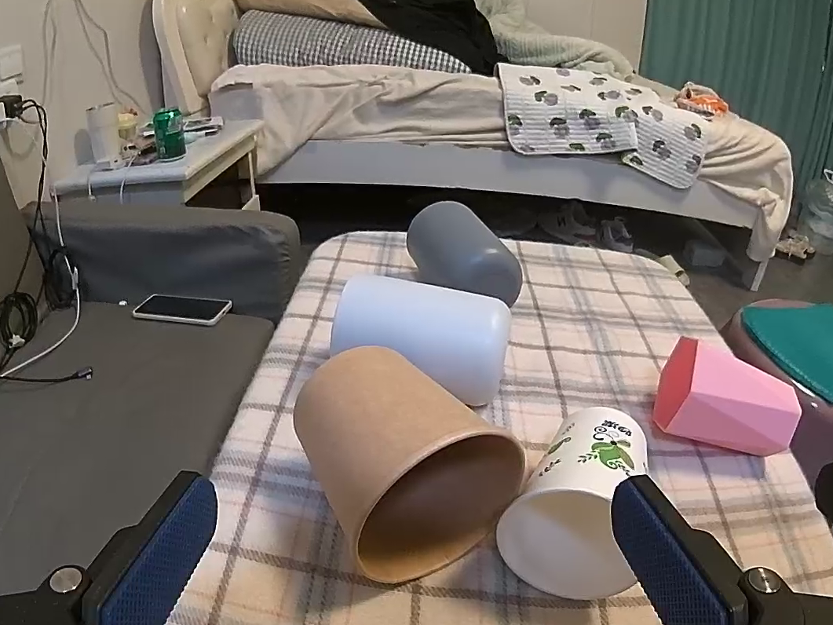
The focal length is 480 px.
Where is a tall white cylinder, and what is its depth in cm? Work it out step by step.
Position in the image: (454, 336)
Opposite edges: (334, 321), (504, 355)
Size in pixels = √((504 − 334)² + (355 − 321)²) = 173 px
Actual size ≈ 10.3 cm
Depth = focal length × actual size ÷ size in pixels = 480 × 10.3 ÷ 173 = 28.6 cm
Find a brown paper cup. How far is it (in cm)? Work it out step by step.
Position in the image: (436, 495)
Opposite edges: (364, 347), (462, 554)
Size in pixels = √((462 − 364)² + (554 − 347)²) = 229 px
Actual size ≈ 11.5 cm
Depth = focal length × actual size ÷ size in pixels = 480 × 11.5 ÷ 229 = 24.1 cm
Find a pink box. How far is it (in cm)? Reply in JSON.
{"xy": [715, 400], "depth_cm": 25.0}
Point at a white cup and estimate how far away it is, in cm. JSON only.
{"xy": [554, 535], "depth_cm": 19.0}
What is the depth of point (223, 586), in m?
0.200
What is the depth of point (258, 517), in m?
0.236
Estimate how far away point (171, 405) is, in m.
0.569
